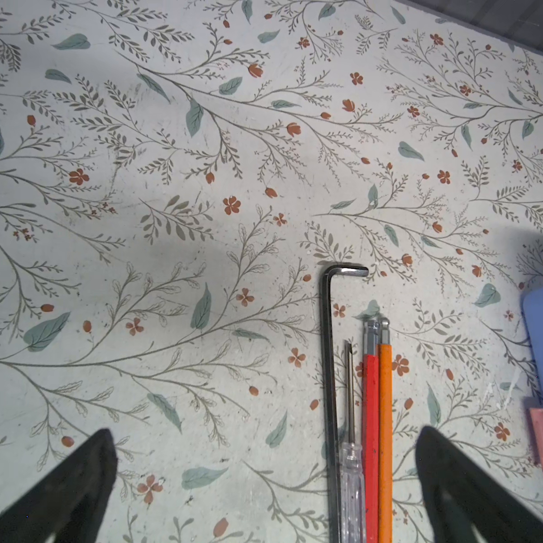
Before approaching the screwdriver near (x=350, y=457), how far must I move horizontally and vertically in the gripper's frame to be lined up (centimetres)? The gripper should go 6.5 centimetres right and 12.9 centimetres down.
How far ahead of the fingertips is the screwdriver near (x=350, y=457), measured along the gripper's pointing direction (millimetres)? I'd say 83 millimetres.
